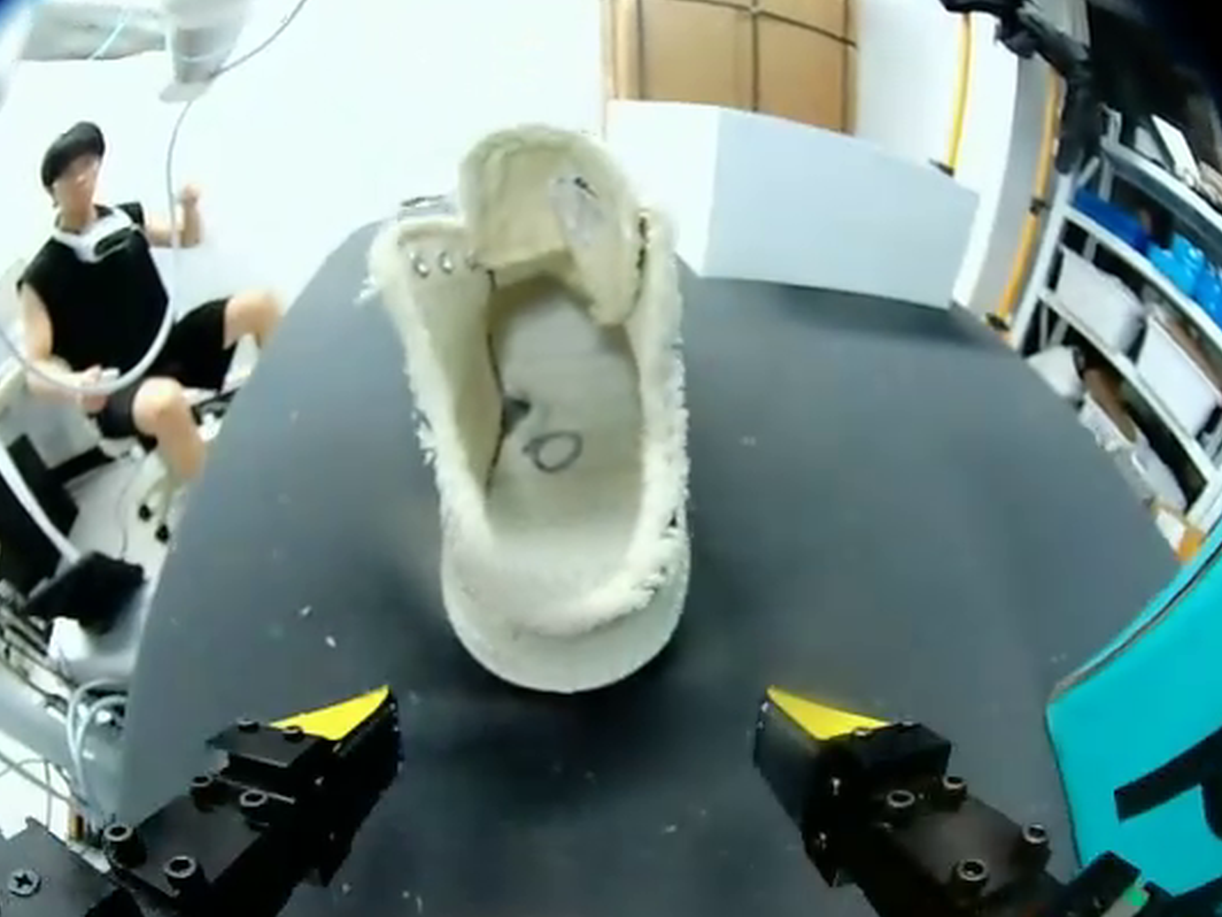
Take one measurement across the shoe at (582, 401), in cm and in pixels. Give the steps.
Real size ≈ 7.6 cm
Opposite edges: (420, 439), (682, 378)
Size in the image = √((682 − 420)² + (439 − 378)²) = 269 px
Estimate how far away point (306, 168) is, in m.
1.011
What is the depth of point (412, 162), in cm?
109.0
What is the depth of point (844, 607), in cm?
15.4
